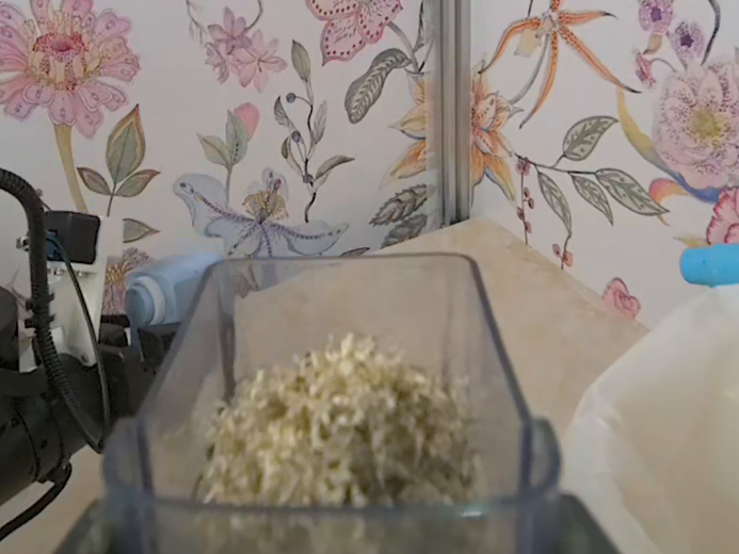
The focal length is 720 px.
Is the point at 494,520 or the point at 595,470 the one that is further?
the point at 595,470

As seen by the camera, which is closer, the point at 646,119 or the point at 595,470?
the point at 595,470

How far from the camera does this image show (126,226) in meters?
0.820

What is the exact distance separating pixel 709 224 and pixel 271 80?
0.482 meters

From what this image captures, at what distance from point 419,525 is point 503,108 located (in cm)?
82.7

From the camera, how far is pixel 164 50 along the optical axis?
75.0 centimetres

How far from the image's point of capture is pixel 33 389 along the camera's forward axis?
1.209 feet

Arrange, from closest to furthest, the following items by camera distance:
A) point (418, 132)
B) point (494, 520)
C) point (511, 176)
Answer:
point (494, 520)
point (511, 176)
point (418, 132)

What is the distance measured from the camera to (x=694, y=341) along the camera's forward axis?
0.875ft

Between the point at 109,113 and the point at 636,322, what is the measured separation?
0.599 meters

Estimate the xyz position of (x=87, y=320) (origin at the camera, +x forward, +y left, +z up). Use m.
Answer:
(0.444, 0.175, -0.022)

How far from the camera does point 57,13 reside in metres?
0.684

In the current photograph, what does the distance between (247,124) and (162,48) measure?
0.437ft

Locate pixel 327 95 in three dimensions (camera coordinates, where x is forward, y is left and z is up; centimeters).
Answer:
(86.4, 5.4, 21.4)

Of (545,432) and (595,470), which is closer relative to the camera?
(545,432)

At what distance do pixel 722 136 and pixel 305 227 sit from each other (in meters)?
0.501

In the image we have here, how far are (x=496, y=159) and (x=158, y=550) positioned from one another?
865 mm

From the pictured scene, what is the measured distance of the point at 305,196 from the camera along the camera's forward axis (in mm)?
911

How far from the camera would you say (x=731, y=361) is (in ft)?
0.875

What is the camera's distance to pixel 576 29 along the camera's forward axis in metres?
0.720

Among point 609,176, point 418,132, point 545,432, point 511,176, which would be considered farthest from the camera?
point 418,132

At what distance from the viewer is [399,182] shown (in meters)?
0.968

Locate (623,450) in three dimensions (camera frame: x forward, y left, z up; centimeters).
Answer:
(23.7, -7.7, -4.7)
